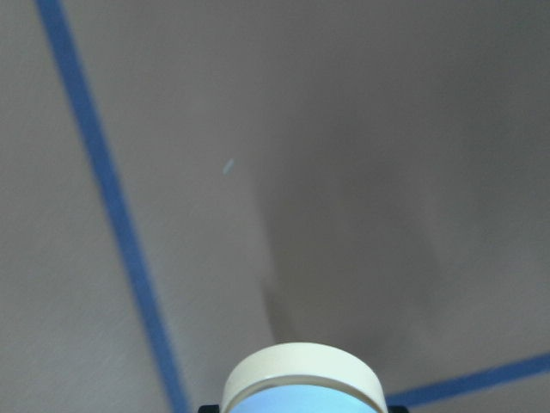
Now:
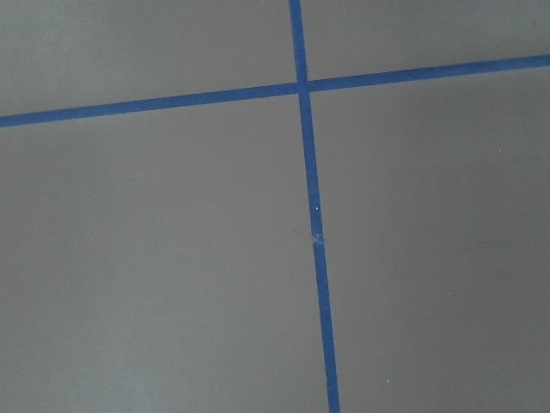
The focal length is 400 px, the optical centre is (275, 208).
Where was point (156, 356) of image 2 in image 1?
out of view
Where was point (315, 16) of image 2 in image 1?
out of view
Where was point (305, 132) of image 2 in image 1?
out of view
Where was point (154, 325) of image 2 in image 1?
out of view
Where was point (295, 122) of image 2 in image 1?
out of view
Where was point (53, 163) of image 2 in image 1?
out of view
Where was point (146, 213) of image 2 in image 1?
out of view
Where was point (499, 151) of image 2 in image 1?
out of view
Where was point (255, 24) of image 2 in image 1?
out of view
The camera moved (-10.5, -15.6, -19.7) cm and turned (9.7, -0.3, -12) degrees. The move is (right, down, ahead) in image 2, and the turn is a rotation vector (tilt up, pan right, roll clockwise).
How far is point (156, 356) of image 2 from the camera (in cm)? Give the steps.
Same point in image 1: out of view, so can't triangulate
Estimated depth ≈ 37.7 cm
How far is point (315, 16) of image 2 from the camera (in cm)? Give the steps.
Same point in image 1: out of view, so can't triangulate
Estimated depth ≈ 35.5 cm
